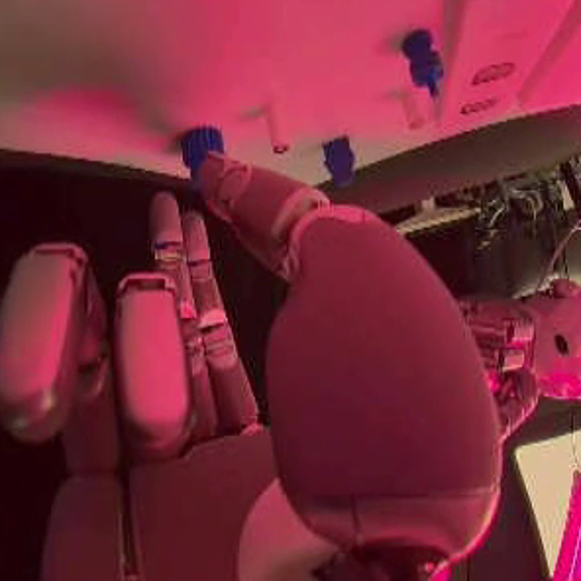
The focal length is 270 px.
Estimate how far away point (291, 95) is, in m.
0.11
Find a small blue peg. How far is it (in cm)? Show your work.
Pixel: (199, 146)
Edge pixels: (185, 161), (217, 129)
Apparent size = √((217 − 185)² + (161 − 129)²) = 45 px
True size ≈ 2.0 cm
Depth = focal length × true size / apparent size = 270 × 2.0 / 45 = 12.0 cm
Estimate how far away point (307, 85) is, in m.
0.11
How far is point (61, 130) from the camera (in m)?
0.09
